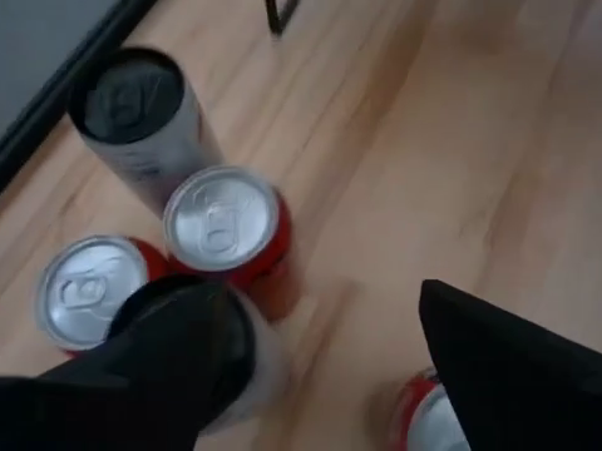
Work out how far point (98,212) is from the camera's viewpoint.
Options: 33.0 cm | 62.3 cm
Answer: 33.0 cm
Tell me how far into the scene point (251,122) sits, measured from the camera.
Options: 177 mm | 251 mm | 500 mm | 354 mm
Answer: 354 mm
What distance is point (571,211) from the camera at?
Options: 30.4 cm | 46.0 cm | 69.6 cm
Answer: 30.4 cm
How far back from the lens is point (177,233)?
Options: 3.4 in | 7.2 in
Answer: 7.2 in
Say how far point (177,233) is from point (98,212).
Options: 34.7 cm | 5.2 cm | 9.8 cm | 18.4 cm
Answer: 18.4 cm
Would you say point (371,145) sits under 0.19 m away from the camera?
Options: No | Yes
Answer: No
